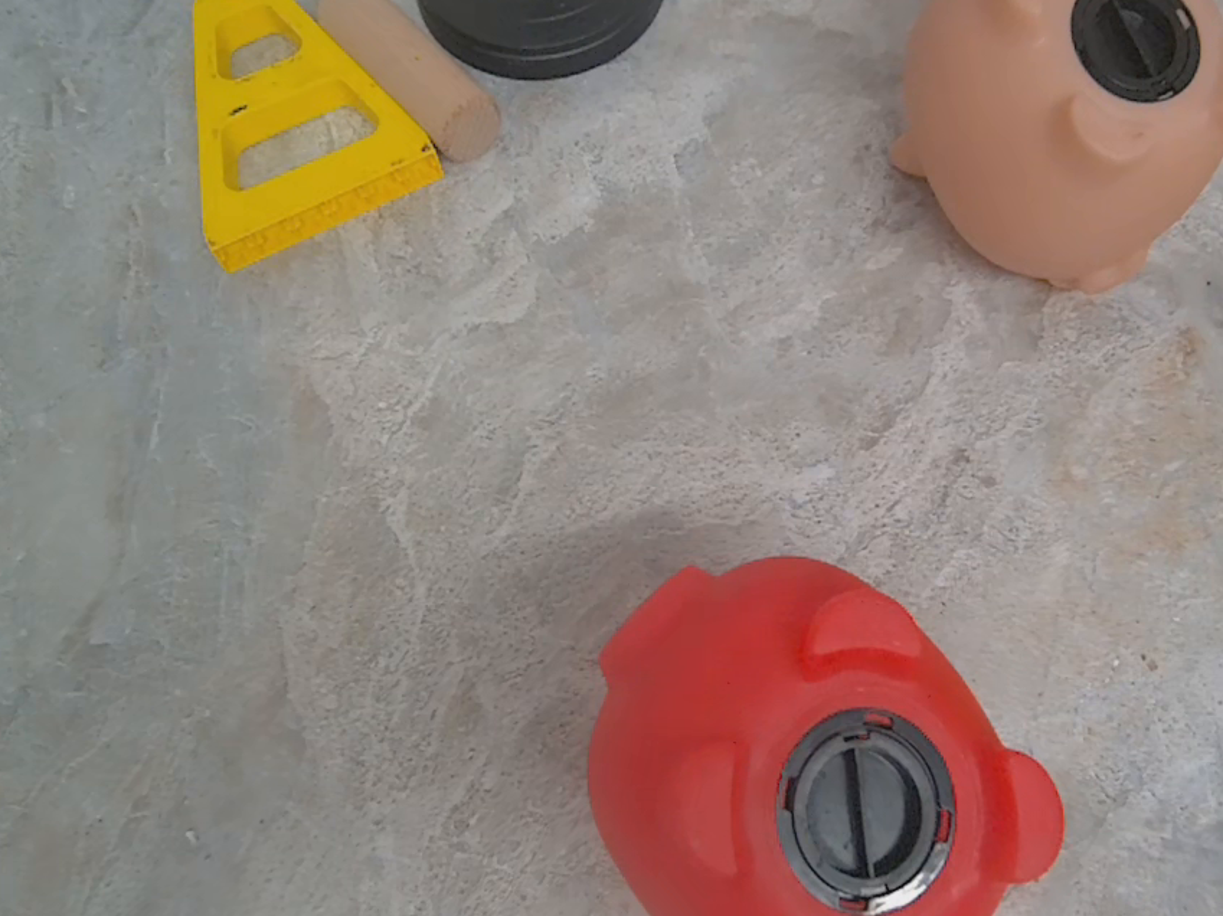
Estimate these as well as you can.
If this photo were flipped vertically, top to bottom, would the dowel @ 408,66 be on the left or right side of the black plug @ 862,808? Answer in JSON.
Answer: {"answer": "left"}
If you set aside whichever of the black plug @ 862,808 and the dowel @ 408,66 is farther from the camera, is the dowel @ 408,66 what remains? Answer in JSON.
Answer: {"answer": "no"}
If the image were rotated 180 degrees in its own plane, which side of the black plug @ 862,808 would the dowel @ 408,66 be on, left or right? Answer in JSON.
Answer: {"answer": "right"}
